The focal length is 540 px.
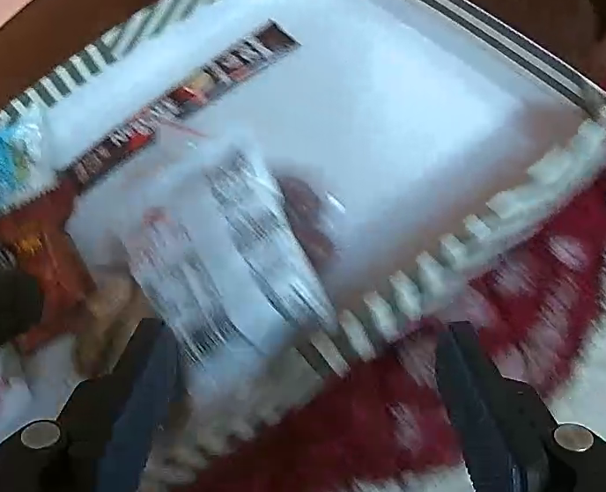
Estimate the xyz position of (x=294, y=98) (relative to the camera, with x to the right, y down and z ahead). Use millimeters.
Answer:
(-4, -74, 263)

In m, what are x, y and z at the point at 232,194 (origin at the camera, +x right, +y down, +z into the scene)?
(-0.022, -0.016, 0.170)

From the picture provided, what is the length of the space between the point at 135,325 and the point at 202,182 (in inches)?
2.22

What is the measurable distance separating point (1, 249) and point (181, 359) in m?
0.112

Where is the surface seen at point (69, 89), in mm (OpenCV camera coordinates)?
(-137, -89, 286)

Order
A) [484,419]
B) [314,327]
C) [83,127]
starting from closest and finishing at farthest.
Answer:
[484,419], [314,327], [83,127]

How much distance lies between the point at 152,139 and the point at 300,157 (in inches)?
3.29

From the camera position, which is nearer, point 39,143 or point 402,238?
point 402,238

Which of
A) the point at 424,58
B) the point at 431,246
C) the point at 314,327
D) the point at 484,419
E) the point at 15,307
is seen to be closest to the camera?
the point at 484,419

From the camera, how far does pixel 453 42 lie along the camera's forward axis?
242 millimetres

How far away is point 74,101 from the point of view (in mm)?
292

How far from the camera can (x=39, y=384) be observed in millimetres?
217

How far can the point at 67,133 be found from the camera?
297 millimetres

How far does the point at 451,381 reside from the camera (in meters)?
0.106

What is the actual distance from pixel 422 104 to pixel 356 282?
0.303 ft

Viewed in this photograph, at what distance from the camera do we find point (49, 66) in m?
0.351

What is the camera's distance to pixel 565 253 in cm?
20.8

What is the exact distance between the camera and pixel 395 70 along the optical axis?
25.4 cm

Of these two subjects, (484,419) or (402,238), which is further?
(402,238)

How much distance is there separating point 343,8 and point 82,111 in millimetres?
165

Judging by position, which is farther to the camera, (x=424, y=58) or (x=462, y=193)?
(x=424, y=58)

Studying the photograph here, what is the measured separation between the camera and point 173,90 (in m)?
0.283

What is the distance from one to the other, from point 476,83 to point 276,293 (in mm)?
148
